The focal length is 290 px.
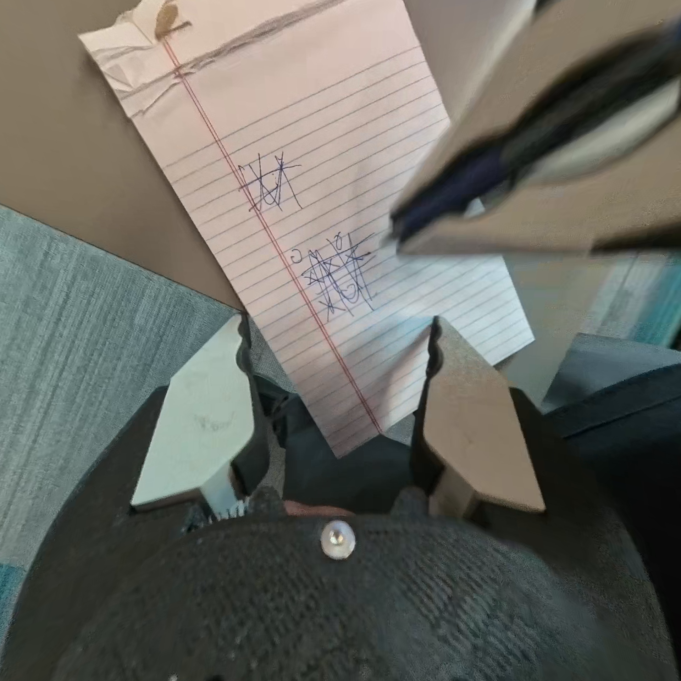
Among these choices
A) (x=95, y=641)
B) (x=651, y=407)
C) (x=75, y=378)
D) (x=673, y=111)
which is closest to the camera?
(x=95, y=641)

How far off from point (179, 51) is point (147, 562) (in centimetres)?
17.0

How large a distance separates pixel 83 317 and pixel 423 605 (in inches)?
40.47

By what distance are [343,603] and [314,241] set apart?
4.99 inches

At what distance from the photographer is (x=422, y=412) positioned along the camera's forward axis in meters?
0.079

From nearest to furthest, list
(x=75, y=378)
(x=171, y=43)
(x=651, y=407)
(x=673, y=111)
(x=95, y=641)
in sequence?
(x=95, y=641)
(x=673, y=111)
(x=171, y=43)
(x=651, y=407)
(x=75, y=378)

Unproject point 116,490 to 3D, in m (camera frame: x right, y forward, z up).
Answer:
(-0.048, 0.061, -0.032)

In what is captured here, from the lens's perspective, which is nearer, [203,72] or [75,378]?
[203,72]

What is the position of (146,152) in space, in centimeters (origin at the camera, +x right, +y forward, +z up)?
(-8.1, 11.9, 7.8)

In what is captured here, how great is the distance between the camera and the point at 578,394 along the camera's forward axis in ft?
0.620

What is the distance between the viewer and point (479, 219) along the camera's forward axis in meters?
0.089

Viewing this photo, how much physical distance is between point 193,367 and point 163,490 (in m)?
0.043

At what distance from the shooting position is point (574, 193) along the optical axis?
72 millimetres

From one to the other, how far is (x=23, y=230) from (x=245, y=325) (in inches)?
39.74

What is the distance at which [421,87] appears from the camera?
13.5 cm

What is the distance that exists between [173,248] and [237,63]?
0.267ft

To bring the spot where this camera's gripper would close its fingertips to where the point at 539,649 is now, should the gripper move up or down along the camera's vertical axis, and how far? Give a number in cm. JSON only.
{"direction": "down", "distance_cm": 5.7}

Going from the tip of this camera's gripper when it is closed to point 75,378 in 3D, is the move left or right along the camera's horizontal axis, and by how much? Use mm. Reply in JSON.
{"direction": "left", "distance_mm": 736}

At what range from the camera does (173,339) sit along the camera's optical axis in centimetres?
82.7

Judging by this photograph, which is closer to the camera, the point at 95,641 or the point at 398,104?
the point at 95,641

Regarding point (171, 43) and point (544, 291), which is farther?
point (544, 291)

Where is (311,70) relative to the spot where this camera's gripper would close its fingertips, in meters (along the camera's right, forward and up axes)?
(-0.012, -0.027, 0.103)

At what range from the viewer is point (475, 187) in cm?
8.8

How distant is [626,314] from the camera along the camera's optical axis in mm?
1117

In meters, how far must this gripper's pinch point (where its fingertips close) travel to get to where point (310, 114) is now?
0.090

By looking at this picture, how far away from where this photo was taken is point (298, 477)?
260mm

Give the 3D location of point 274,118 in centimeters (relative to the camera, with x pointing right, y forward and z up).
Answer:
(-2.9, 12.5, 9.7)
